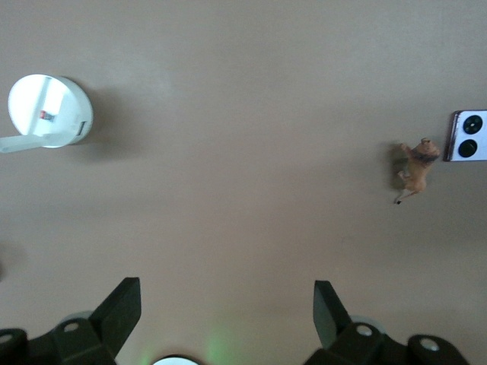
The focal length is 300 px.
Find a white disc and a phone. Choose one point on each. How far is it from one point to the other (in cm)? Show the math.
White disc: at (49, 111), depth ~ 48.2 cm
Phone: at (468, 137), depth ~ 49.0 cm
Gap in the image plane ~ 69.8 cm
Depth gap = 49.0 - 48.2 = 0.8 cm
Total distance = sqrt(gap in the image plane**2 + depth gap**2) = sqrt(69.8**2 + 0.8**2) = 69.8 cm
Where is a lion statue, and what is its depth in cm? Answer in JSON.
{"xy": [415, 169], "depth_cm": 47.9}
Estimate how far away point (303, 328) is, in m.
0.637
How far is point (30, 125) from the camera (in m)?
0.488
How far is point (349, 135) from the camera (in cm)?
51.2
